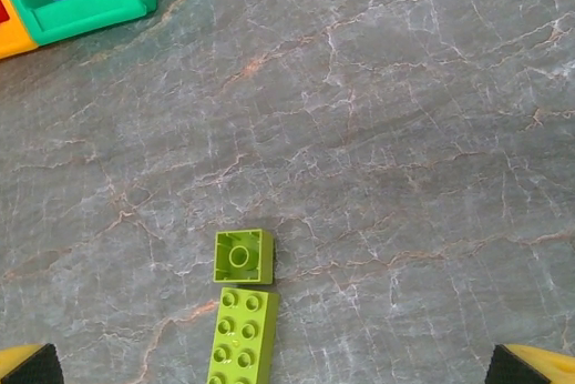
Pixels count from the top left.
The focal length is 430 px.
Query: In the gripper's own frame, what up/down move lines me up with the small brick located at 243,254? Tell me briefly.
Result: It's 7.7 centimetres down.
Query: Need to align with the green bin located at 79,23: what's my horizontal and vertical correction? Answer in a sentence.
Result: In the plane normal to the approach direction, the tool must move to align with the green bin located at 79,23 by 16.6 centimetres to the left and 4.8 centimetres up.
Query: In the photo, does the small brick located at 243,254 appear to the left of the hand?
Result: yes
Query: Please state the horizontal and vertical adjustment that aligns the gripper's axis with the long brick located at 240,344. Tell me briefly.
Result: Shift 1.8 centimetres to the left and 11.3 centimetres down.
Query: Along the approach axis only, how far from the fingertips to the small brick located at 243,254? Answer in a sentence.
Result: The gripper's remaining advance to be level with the small brick located at 243,254 is 16.3 centimetres.
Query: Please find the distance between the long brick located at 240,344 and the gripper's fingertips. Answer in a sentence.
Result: The Euclidean distance from the gripper fingertips to the long brick located at 240,344 is 16.8 centimetres.
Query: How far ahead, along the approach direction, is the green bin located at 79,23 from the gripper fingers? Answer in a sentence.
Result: The gripper's remaining advance to be level with the green bin located at 79,23 is 33.0 centimetres.
